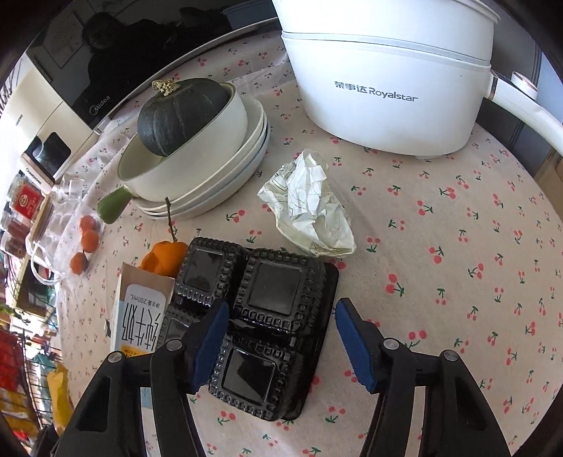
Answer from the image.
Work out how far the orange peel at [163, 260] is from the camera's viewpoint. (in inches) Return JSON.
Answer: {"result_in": 6.2}
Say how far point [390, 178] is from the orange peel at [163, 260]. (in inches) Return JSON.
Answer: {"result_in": 8.2}
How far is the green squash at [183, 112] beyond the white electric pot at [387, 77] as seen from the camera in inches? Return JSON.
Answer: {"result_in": 1.6}
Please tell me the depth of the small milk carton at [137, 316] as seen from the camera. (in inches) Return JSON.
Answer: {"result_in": 5.2}
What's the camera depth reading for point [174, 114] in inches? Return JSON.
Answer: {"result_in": 5.6}
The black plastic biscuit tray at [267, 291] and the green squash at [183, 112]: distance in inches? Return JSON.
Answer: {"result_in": 6.3}
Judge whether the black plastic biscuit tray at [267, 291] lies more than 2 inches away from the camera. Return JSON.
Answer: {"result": true}
